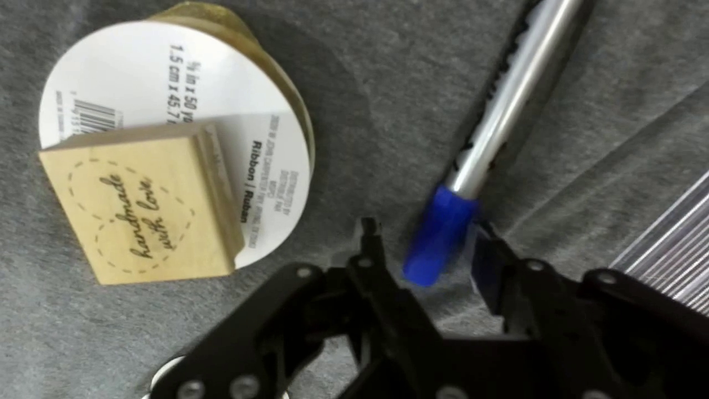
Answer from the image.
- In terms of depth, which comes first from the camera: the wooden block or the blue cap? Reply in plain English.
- The wooden block.
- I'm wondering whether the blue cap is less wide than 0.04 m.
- Yes.
